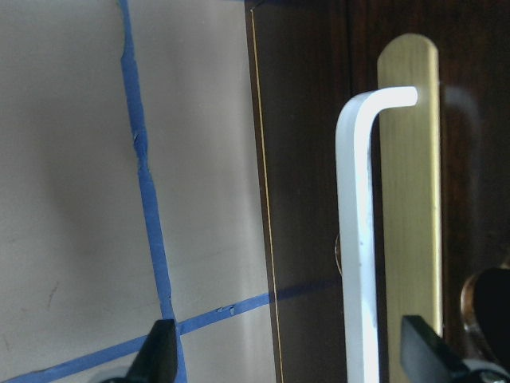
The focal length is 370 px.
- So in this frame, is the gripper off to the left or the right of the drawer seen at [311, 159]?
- Left
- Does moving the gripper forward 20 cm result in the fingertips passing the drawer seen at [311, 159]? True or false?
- True
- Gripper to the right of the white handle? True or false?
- False
